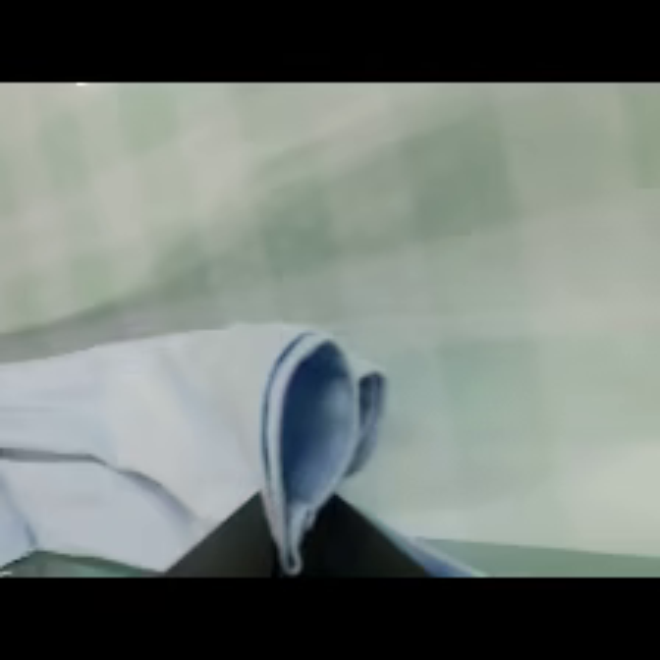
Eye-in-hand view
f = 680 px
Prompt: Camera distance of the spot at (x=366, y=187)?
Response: 26.8 centimeters

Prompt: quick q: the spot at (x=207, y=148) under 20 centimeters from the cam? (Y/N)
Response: N

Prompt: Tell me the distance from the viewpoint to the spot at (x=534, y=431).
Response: 24.8 centimeters

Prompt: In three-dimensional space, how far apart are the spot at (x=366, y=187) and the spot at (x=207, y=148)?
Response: 9.0 centimeters

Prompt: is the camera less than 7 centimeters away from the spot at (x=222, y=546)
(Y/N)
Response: N

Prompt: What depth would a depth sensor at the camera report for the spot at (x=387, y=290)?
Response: 27.4 centimeters

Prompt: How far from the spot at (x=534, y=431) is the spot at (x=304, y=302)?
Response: 11.2 centimeters

